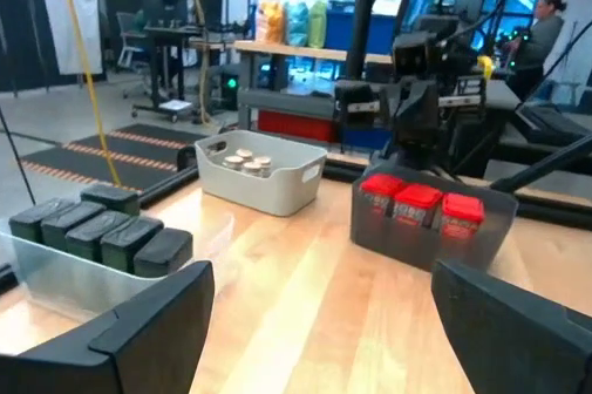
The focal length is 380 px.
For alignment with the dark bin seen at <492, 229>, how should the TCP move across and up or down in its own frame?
Right: 238 mm / down: 114 mm
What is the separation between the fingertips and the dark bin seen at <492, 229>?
About 416 mm
